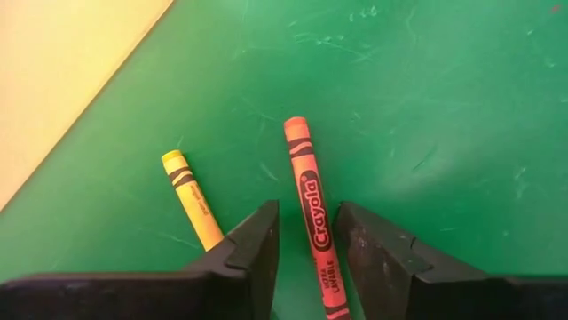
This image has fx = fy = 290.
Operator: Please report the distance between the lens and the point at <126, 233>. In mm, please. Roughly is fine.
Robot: roughly 125 mm
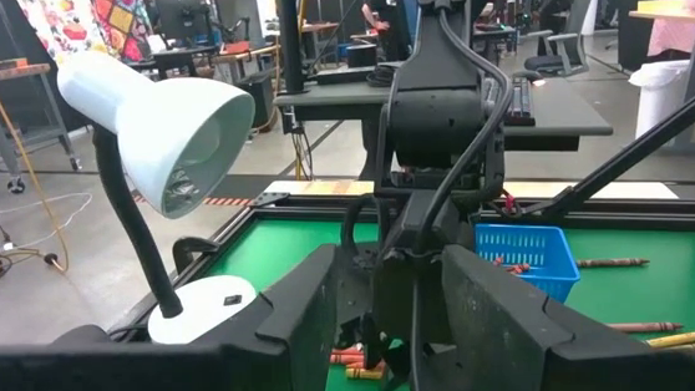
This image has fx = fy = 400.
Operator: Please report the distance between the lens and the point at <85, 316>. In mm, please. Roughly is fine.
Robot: roughly 1899 mm
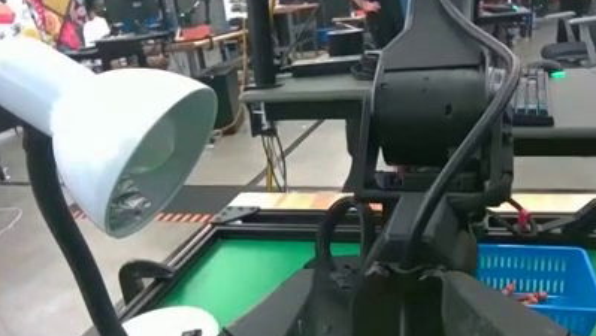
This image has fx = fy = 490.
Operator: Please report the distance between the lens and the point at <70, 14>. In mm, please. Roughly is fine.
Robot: roughly 5593 mm
